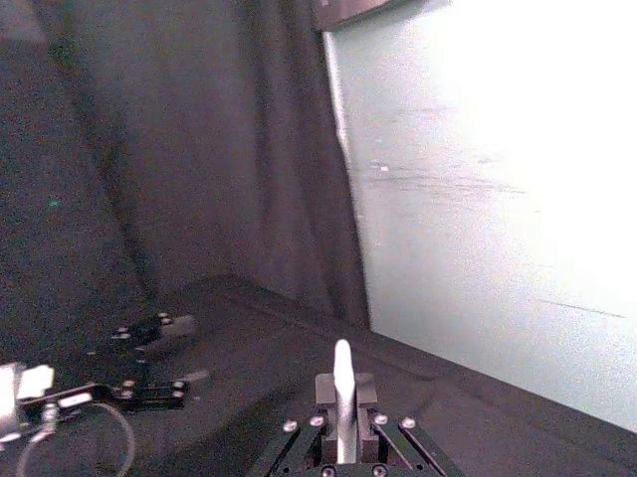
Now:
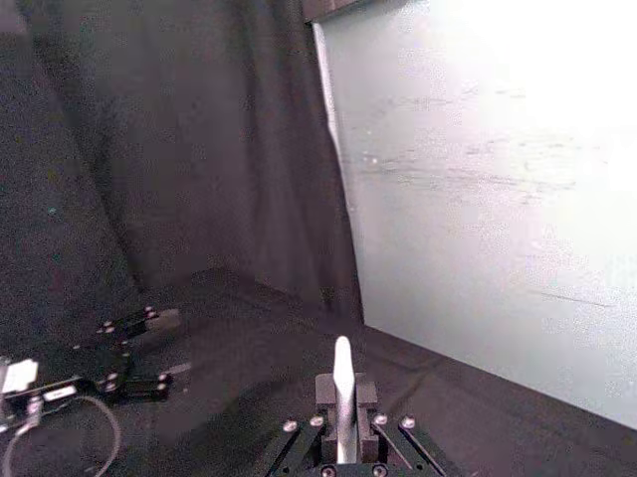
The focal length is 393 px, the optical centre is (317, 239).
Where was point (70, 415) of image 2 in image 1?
[84, 423]
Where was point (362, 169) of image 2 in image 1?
[371, 177]
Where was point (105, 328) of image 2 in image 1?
[119, 334]
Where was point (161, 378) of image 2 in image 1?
[176, 385]
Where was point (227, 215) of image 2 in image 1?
[235, 220]
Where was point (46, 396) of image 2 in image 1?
[61, 402]
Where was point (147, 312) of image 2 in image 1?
[161, 318]
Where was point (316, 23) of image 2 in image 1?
[326, 32]
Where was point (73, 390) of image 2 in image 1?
[88, 396]
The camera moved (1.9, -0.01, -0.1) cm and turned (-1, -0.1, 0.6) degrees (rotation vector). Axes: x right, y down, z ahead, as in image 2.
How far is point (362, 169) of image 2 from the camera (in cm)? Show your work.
Match in image 1: (371, 177)
Lens distortion: small
Without the rotation = (371, 177) rotated by (1, 0.1, -0.6) degrees = (371, 169)
Parallax in x = 371 - 362 = 9 px, too small to triangulate
Depth ≈ 87.6 cm
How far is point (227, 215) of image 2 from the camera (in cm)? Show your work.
Match in image 1: (235, 220)
Lens distortion: small
Without the rotation = (235, 220) rotated by (1, 0.1, -0.6) degrees = (235, 214)
Parallax in x = 235 - 227 = 8 px, too small to triangulate
Depth ≈ 88.4 cm
